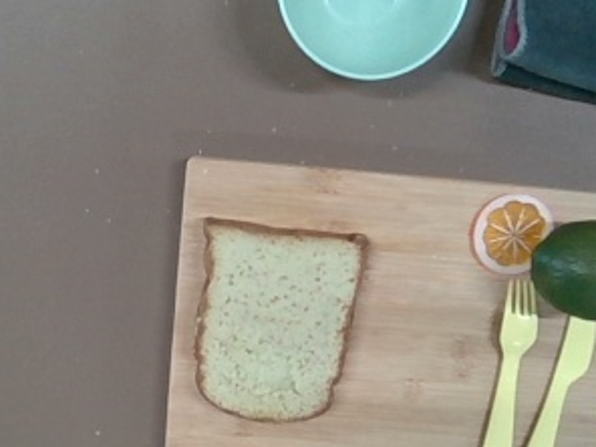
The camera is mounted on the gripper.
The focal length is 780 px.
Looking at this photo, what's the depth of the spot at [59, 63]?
543 millimetres, roughly.
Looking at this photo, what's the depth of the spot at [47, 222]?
559 millimetres, roughly.
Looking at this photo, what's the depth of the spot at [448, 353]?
586 millimetres, roughly.
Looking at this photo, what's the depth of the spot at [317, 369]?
580 millimetres, roughly.
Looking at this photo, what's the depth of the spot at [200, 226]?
558 millimetres, roughly.
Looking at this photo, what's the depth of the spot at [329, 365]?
580 millimetres, roughly.
